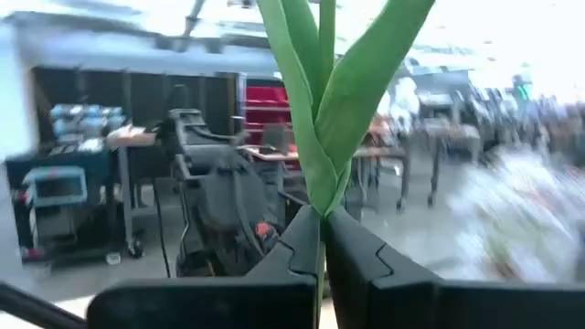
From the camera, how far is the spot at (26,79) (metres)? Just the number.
2.601
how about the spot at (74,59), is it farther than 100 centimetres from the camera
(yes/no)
yes
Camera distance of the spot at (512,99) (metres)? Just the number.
3.170
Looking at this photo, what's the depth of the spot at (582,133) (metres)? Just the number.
2.642
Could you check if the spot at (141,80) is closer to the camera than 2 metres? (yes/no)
no
